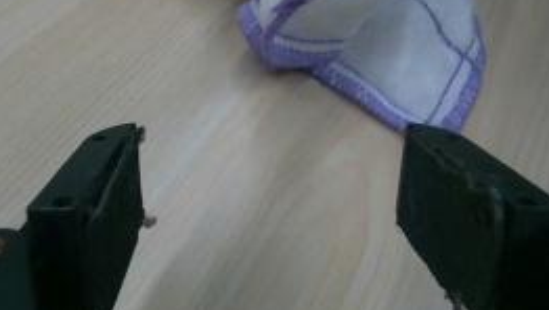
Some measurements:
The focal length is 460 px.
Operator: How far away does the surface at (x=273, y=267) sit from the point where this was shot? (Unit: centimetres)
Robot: 13.3 centimetres
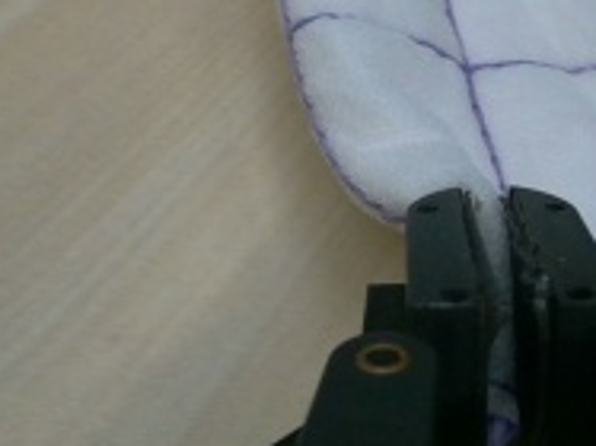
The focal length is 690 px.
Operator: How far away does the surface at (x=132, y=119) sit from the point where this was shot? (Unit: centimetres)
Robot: 14.6 centimetres
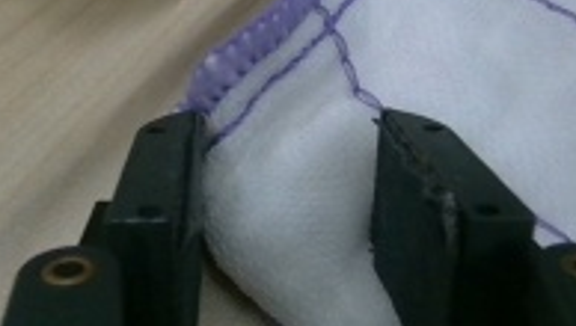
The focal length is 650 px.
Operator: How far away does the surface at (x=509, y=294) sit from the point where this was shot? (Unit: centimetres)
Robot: 7.3 centimetres
